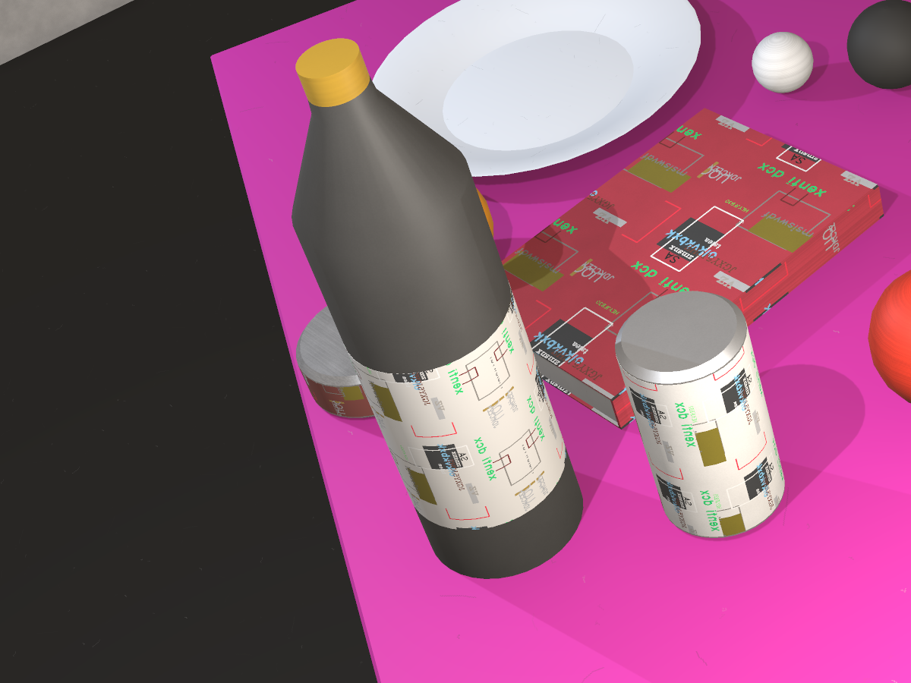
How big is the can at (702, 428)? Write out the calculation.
Real size ≈ 13.2 cm
Edges: (670, 294), (729, 536)
Size in pixels = sqrt((729 - 670)^2 + (536 - 294)^2) = 249 px
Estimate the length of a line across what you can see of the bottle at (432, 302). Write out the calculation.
Real size ≈ 8.5 cm
Edges: (343, 341), (504, 272)
Size in pixels = sqrt((504 - 343)^2 + (341 - 272)^2) = 175 px
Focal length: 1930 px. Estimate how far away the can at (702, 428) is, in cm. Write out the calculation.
Distance from the camera = focal length * real size / size in pixels = 1930 * 13.2 / 249 = 102.3 cm
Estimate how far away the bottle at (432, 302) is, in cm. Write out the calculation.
Distance from the camera = focal length * real size / size in pixels = 1930 * 8.5 / 175 = 93.7 cm
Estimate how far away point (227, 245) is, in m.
2.988
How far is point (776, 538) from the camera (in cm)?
99.8
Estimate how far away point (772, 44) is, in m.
1.252
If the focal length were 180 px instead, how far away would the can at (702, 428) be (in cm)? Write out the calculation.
Distance from the camera = focal length * real size / size in pixels = 180 * 13.2 / 249 = 9.5 cm
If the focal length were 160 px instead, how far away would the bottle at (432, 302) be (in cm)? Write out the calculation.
Distance from the camera = focal length * real size / size in pixels = 160 * 8.5 / 175 = 7.8 cm
